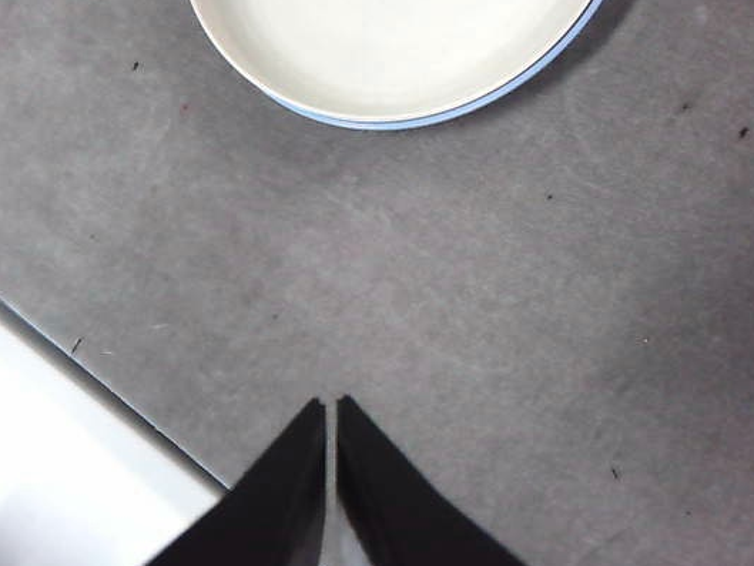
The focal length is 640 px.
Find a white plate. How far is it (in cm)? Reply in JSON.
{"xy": [365, 24], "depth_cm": 32.4}
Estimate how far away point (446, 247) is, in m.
0.296
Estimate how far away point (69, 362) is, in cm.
34.9
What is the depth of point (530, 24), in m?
0.291
